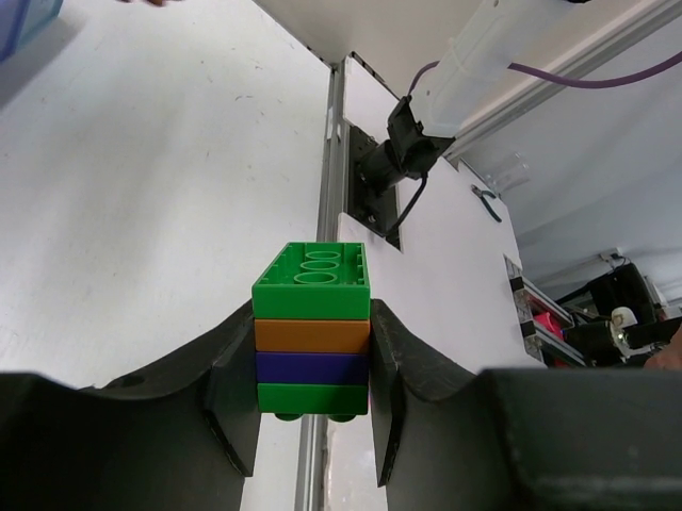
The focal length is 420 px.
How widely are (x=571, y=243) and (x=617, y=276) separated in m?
0.463

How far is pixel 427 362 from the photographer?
8.7cm

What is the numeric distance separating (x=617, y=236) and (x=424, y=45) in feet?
6.553

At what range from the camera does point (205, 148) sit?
44.8cm

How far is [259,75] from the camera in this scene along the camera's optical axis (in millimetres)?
575

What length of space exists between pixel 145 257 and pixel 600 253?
2.644m

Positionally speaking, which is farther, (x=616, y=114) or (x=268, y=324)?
(x=616, y=114)

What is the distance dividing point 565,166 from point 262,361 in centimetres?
117.4

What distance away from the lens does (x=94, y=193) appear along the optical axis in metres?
0.342

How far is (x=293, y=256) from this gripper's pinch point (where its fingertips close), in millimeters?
24

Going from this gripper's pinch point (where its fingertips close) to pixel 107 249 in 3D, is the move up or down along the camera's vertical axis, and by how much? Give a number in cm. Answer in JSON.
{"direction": "up", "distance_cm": 2.5}

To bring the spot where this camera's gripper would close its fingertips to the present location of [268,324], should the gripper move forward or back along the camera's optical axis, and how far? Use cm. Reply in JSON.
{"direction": "back", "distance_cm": 3.5}

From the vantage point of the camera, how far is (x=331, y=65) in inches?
32.00

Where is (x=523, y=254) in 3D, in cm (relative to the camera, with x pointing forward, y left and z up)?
(239.9, -109.8, 2.7)

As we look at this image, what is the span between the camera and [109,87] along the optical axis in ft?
1.292

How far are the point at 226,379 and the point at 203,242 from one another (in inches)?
12.92

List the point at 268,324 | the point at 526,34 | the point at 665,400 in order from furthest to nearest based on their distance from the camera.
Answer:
the point at 526,34, the point at 268,324, the point at 665,400

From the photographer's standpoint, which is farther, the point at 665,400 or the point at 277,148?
the point at 277,148

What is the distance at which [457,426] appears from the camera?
47 millimetres

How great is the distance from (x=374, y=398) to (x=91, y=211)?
0.314m

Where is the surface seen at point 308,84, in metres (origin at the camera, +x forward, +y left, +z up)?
(0.658, 0.039, 0.276)

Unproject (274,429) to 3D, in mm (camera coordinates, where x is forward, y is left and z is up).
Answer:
(369, 52, -151)

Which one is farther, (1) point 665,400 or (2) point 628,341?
(2) point 628,341

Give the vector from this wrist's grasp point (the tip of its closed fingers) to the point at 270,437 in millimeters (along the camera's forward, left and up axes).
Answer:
(214, 49, -138)

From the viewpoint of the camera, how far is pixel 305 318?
113 mm

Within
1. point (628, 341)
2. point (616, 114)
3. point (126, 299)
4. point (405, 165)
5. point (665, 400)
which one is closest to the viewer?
point (665, 400)

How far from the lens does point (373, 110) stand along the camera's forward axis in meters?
0.773
